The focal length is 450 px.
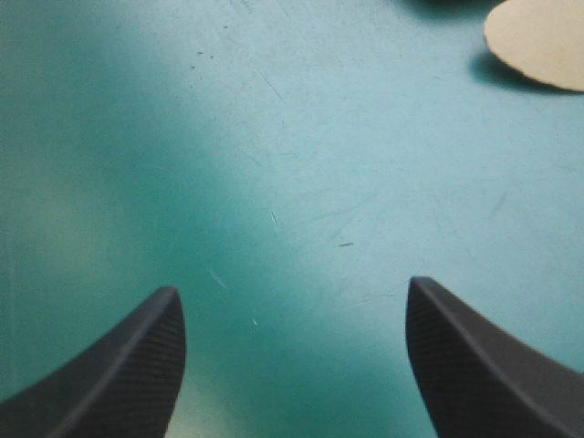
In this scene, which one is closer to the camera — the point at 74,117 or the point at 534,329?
the point at 534,329

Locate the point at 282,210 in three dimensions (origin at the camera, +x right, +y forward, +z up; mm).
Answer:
(-4, 310, -9)

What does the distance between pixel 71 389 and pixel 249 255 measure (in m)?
0.229

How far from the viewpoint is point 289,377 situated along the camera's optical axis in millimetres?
277

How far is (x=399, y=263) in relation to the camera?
288 millimetres

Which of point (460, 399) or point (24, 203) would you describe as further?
point (24, 203)

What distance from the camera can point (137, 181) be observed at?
0.332 metres

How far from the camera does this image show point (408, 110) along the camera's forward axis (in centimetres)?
31.8

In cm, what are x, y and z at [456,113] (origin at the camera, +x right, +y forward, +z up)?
(11.6, 31.2, 5.7)

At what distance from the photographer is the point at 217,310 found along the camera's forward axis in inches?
11.60

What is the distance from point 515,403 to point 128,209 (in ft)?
0.984

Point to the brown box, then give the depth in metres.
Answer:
(538,41), 0.311 metres

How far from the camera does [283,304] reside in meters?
0.290

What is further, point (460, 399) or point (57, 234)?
point (57, 234)

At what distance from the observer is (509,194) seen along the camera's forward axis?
29.0cm

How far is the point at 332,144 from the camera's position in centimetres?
31.9

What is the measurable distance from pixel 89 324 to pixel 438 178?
25.1cm

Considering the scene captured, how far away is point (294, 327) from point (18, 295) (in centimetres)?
19.3
